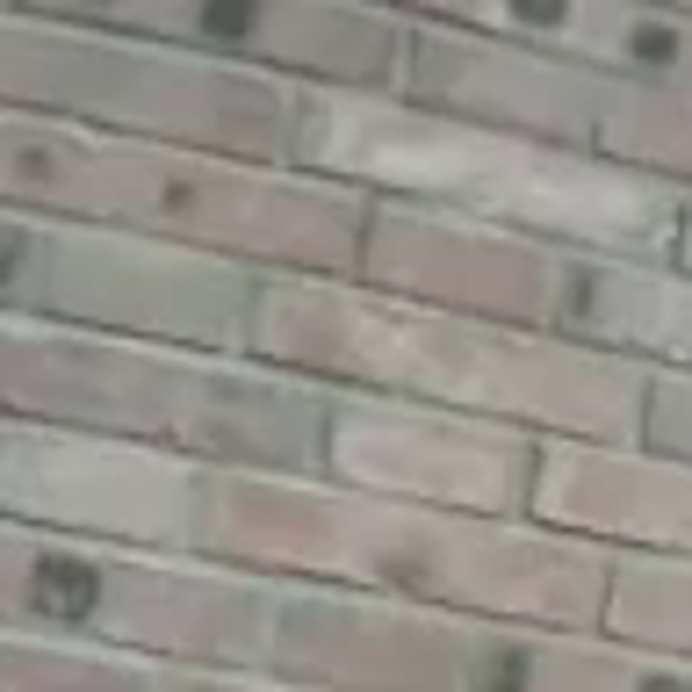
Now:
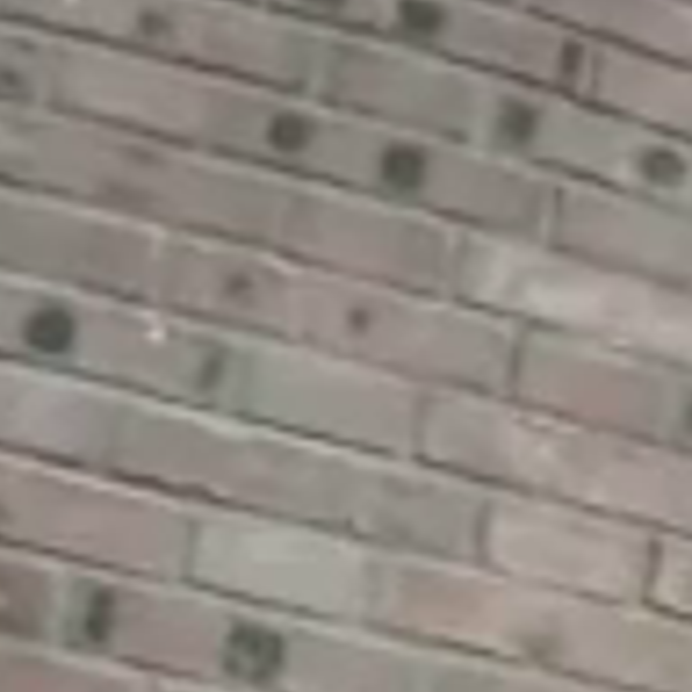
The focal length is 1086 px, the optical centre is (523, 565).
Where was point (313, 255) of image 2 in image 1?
[124, 122]
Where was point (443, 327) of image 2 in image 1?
[278, 200]
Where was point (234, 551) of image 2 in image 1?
[37, 471]
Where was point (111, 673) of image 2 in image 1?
out of view
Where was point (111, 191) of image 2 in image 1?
out of view
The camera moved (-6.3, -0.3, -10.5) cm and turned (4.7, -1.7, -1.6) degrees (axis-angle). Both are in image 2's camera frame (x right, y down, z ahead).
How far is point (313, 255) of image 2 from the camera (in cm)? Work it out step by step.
Same point in image 1: (124, 122)
Lens distortion: too large to triangulate
Depth by eye ≈ 70.1 cm
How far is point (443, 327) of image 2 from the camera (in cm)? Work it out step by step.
Same point in image 1: (278, 200)
Lens distortion: too large to triangulate
Depth by eye ≈ 71.7 cm
